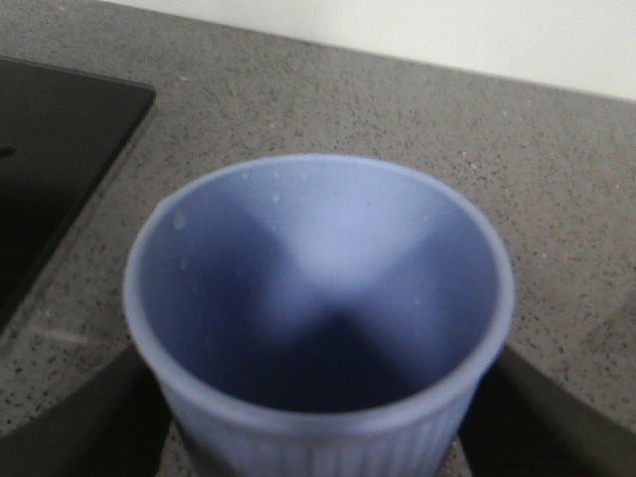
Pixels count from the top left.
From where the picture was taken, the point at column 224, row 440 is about 8 cm away.
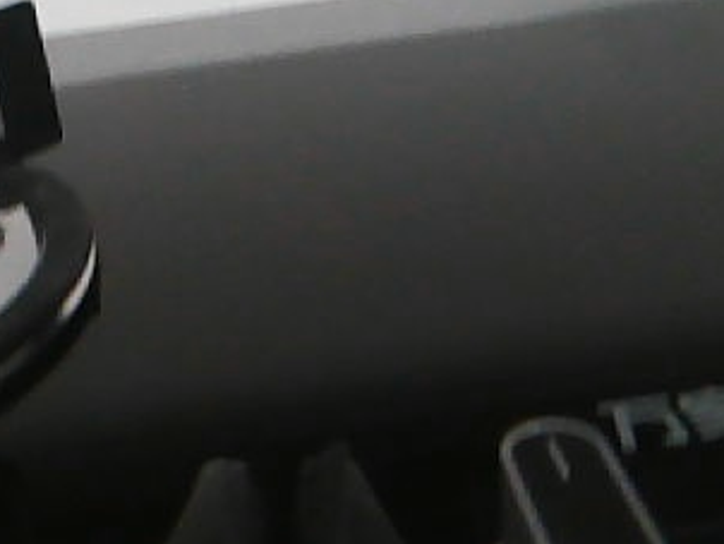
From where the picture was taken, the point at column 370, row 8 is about 54 cm away.
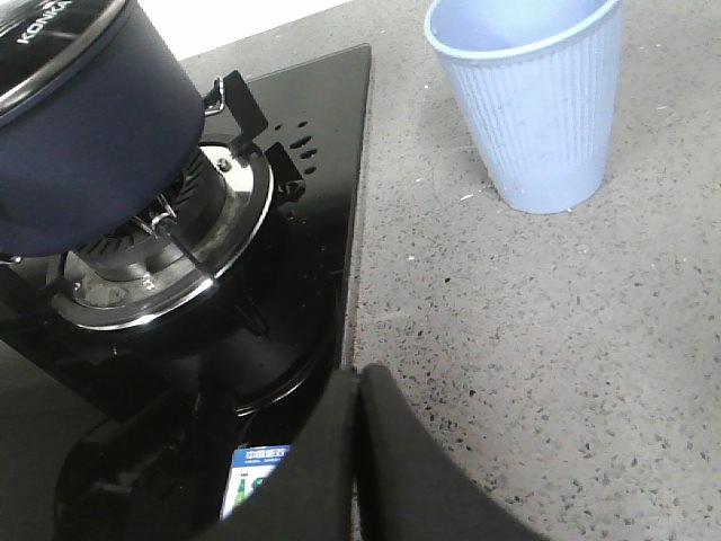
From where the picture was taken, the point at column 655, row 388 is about 22 cm away.
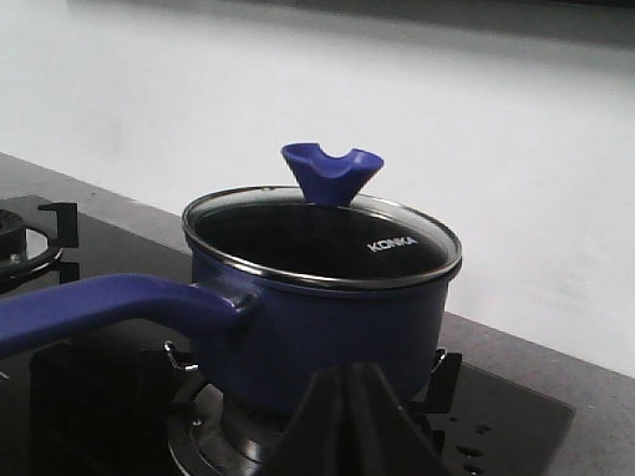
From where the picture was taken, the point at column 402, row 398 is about 34 cm away.
